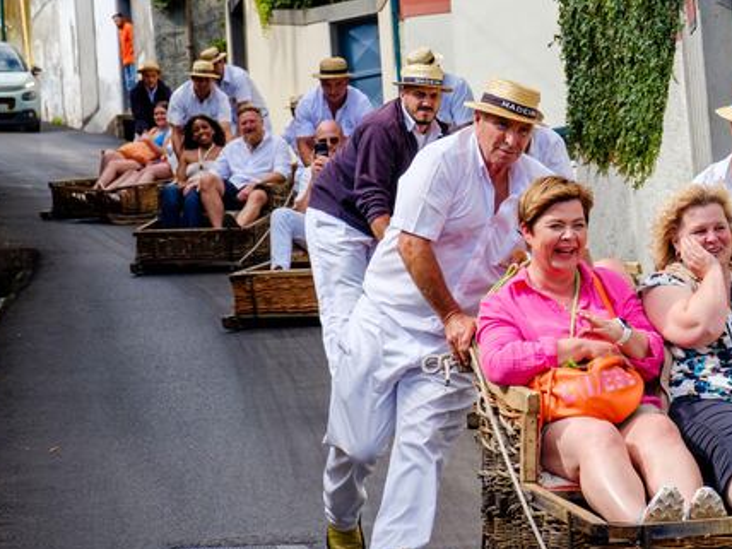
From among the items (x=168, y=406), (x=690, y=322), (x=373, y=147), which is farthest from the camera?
(x=168, y=406)

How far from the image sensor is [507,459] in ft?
23.6

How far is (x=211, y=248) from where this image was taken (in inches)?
741

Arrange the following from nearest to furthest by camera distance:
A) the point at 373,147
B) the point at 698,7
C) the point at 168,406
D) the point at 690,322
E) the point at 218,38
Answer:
the point at 690,322 < the point at 373,147 < the point at 168,406 < the point at 698,7 < the point at 218,38

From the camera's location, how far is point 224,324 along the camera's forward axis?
15.5 metres

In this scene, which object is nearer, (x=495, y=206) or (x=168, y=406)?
(x=495, y=206)

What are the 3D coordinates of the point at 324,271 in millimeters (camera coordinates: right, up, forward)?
(-180, 15, 9281)

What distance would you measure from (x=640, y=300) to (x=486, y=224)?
62 centimetres

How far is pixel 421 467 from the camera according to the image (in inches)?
296

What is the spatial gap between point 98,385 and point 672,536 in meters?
7.18

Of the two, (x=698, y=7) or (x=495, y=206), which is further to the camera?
(x=698, y=7)

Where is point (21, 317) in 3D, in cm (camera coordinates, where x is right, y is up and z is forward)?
(-263, -33, 1654)

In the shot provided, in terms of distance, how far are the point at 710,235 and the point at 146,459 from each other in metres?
4.12

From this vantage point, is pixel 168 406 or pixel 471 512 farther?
pixel 168 406

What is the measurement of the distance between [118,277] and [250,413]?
6713 millimetres

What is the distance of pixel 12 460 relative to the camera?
35.8 feet

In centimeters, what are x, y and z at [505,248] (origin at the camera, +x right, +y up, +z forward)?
(51, 9, 787)

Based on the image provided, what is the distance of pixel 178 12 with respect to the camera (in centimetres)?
4312

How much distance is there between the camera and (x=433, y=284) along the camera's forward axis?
7.63 m

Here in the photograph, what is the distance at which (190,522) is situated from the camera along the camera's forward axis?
9249 millimetres

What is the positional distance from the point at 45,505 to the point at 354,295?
5.77ft

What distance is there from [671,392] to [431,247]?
3.26 feet

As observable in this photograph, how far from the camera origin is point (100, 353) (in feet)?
48.1
